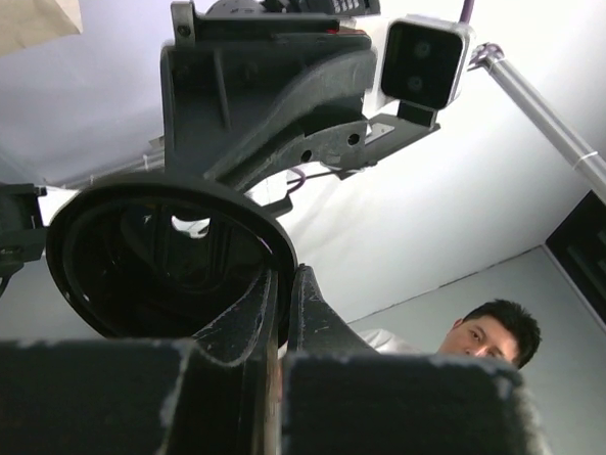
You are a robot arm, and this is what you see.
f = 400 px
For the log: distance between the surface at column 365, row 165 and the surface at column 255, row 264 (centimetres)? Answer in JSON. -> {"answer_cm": 58.5}
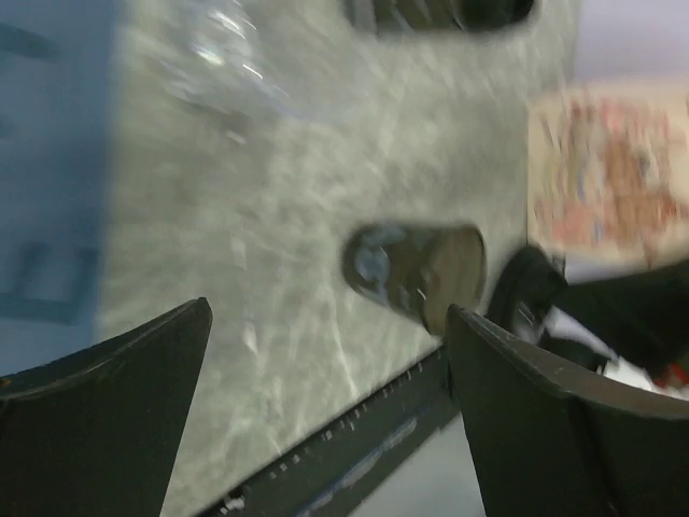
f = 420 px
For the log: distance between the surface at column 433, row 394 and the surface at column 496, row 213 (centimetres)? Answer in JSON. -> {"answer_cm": 24.2}
